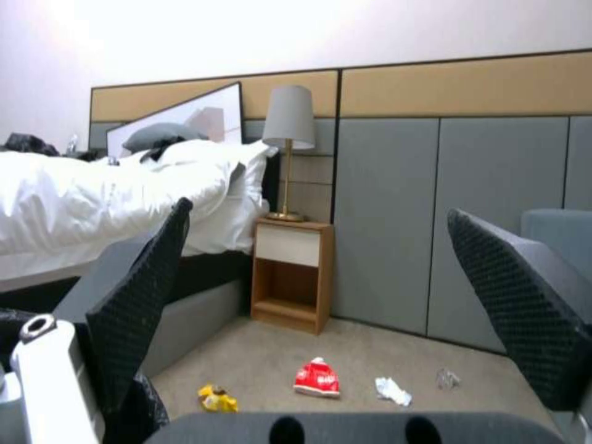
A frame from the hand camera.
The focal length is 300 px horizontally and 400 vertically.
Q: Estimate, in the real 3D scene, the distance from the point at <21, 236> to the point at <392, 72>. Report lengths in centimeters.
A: 167.1
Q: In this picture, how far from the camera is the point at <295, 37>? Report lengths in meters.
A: 1.906
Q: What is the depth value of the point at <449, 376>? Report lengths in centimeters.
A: 118.5
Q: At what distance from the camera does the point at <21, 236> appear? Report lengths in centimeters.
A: 67.8
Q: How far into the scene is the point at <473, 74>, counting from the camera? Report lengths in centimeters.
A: 153.3
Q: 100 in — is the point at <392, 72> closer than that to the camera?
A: Yes.
